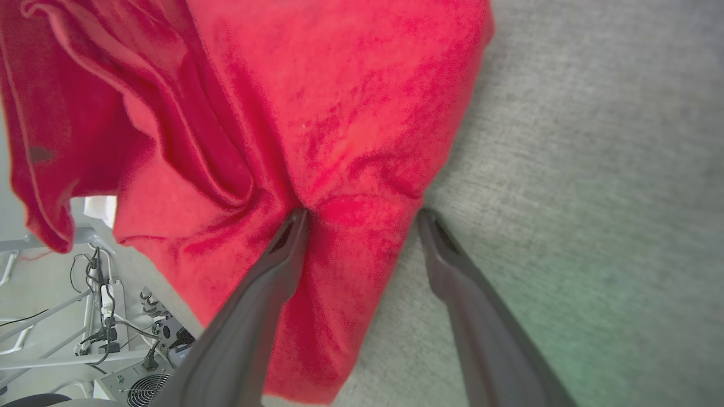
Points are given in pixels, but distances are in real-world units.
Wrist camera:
the spot at pixel (606, 24) / the spot at pixel (447, 165) distance:
2.1 inches.
the spot at pixel (469, 271) / the spot at pixel (584, 62) distance:
2.4 inches.
the spot at pixel (567, 275) / the spot at pixel (482, 346) distance:
1.4 inches.
depth at the spot at pixel (469, 271):
2.9 inches.
the spot at pixel (573, 177) depth (from camera):
2.8 inches.
distance camera to the spot at pixel (584, 62):
2.7 inches.
